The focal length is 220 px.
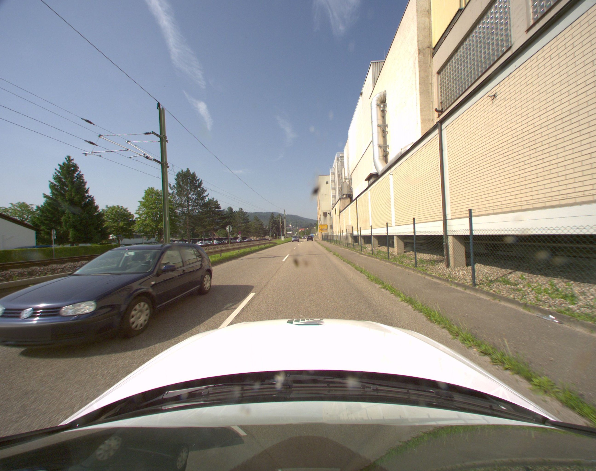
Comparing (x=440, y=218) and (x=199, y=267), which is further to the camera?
(x=440, y=218)

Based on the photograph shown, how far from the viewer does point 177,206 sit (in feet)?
146

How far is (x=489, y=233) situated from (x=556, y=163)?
207 cm

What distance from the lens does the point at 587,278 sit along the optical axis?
483 cm

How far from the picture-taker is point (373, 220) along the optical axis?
16856 millimetres

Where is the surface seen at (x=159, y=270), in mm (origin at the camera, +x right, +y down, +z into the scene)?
(-2993, 751, 4661)

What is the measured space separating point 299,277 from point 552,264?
743cm

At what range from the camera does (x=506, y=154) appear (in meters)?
5.11

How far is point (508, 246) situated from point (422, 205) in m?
3.31

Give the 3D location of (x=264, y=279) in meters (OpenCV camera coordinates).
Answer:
(-1.39, 1.61, 8.10)

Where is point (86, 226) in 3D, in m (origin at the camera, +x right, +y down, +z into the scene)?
(-29.99, -1.10, 31.01)

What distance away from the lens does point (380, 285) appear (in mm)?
6423

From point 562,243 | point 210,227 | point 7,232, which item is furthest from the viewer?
point 210,227

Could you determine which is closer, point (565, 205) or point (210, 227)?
point (565, 205)

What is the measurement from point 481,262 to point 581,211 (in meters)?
4.28

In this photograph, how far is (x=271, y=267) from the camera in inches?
440

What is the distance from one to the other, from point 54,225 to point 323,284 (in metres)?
40.7

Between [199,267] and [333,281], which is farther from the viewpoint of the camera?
[333,281]

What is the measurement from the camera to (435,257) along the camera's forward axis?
969cm

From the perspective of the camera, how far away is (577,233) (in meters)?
3.79

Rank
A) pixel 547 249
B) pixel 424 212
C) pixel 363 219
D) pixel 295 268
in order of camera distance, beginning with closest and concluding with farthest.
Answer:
pixel 547 249, pixel 424 212, pixel 295 268, pixel 363 219

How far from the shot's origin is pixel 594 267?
5605 millimetres

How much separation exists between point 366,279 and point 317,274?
2.08 m
